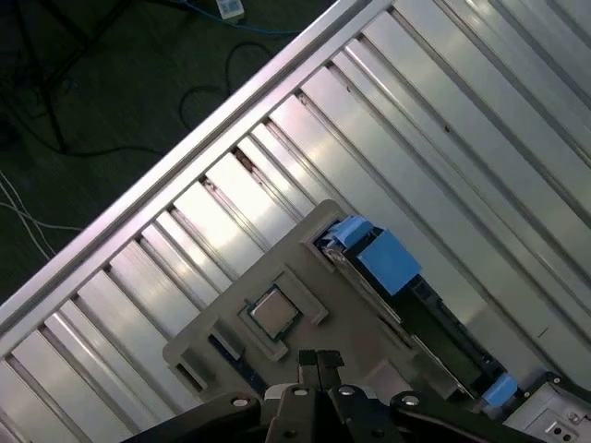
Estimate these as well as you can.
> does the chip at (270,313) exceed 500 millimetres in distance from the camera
Nope.
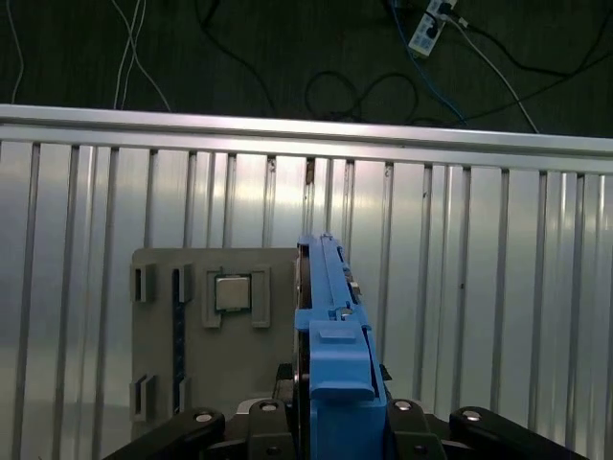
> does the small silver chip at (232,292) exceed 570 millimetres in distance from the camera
Nope.
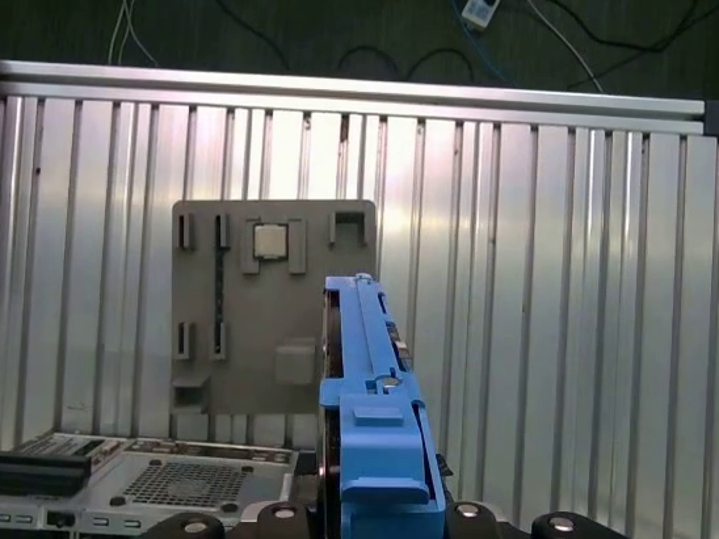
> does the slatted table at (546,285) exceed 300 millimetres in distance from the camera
Yep.
